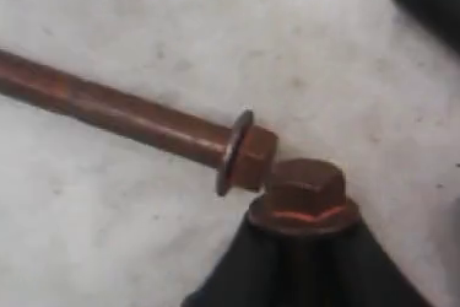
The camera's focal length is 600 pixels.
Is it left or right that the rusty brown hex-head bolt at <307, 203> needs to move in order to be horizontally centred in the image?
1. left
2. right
1
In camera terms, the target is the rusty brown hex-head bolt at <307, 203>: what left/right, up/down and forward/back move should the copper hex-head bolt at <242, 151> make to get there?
1.3cm to the right, 0.7cm down and 1.9cm back
